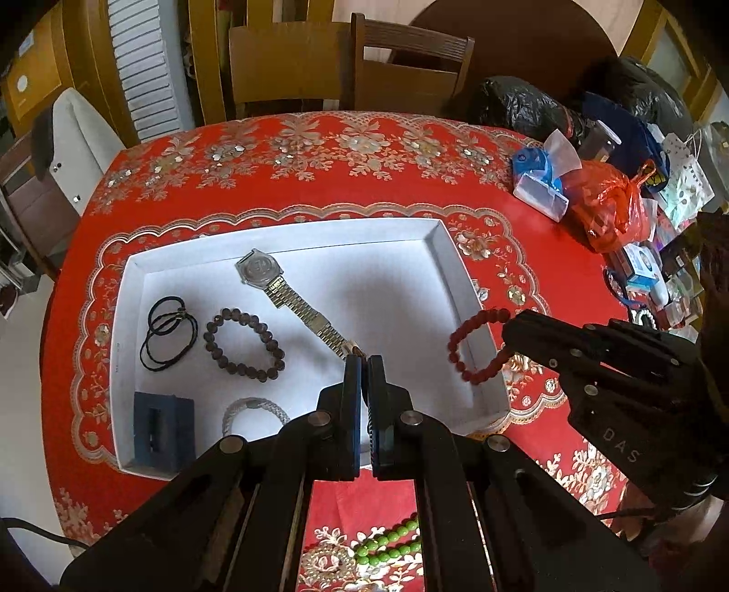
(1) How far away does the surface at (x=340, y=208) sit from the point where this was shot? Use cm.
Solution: Somewhere near 31.6 cm.
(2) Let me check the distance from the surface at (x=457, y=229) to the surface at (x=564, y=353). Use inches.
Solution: About 9.8 in.
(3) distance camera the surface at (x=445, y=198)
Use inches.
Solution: I'd say 14.0 in.
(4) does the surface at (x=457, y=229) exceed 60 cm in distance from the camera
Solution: No
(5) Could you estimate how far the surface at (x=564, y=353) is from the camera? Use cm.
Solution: Estimated at 11.0 cm.
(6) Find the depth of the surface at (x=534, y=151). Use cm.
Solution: That's 39.1 cm.
